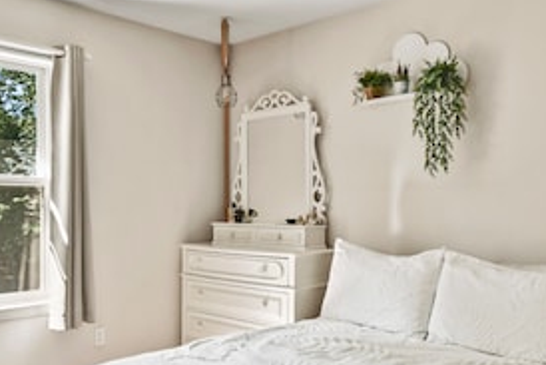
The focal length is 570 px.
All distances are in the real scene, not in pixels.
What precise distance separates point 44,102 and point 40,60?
0.83 ft

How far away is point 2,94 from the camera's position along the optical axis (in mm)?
3174

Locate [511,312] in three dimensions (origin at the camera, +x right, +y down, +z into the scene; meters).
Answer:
(1.00, 0.56, 2.50)

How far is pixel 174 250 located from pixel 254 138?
99 centimetres

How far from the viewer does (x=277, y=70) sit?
4.08 m

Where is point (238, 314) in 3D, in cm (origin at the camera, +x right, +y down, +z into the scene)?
(-24, 85, 360)

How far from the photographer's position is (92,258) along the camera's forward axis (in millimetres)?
3382

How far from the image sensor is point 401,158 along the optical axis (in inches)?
135

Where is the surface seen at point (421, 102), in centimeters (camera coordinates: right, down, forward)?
(80, -43, 323)

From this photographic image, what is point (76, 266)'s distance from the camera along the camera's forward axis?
318cm

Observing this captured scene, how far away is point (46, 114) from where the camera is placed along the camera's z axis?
3.35m

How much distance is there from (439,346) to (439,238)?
0.83 metres

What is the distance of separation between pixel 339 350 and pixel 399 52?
1821 mm

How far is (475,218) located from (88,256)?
7.18 ft

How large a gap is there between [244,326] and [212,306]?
302 mm

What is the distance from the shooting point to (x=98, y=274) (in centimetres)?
350

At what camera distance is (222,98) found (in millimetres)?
3314

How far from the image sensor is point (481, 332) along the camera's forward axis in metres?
2.53
